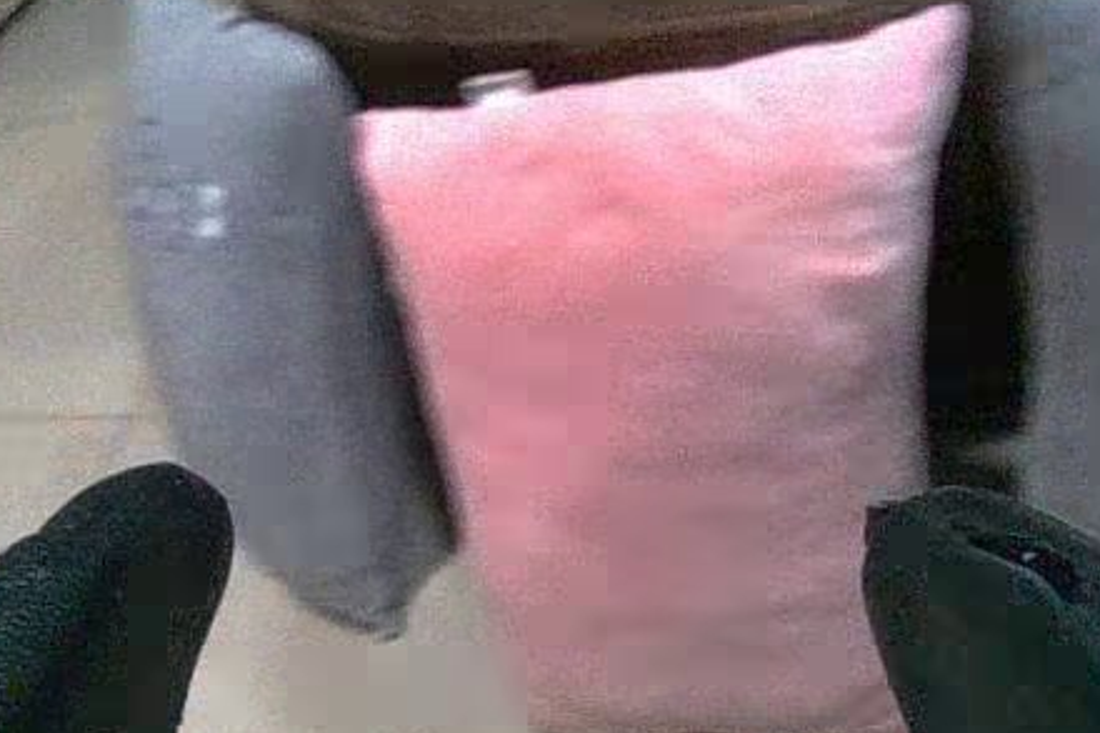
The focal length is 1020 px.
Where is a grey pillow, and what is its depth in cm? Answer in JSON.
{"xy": [261, 283], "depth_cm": 56.8}
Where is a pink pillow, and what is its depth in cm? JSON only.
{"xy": [661, 271], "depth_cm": 44.4}
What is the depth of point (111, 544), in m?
0.079
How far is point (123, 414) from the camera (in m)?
1.011
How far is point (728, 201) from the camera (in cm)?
42.5
